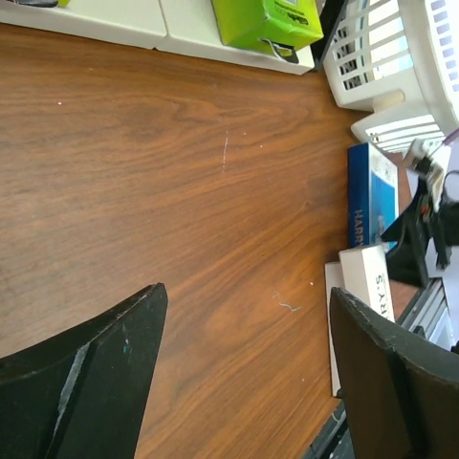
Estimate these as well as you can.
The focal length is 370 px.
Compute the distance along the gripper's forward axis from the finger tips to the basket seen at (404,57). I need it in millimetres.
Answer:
That'd be 387 millimetres.
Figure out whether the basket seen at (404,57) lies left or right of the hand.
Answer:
right
